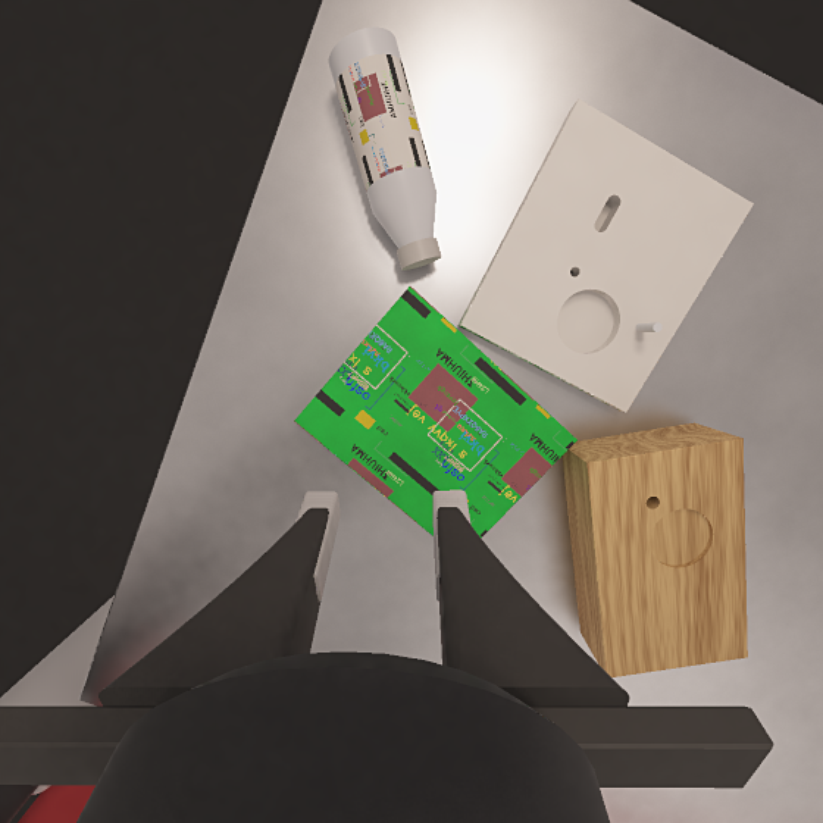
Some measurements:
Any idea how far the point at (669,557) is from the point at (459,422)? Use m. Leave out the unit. 0.188
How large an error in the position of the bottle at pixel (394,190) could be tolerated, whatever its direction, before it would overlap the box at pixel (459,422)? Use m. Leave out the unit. 0.012
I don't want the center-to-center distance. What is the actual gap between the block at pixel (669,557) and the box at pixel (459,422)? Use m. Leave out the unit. 0.004
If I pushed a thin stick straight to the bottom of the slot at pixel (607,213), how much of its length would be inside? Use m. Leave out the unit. 0.015
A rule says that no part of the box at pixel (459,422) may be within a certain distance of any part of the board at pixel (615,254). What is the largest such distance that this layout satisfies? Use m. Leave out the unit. 0.004
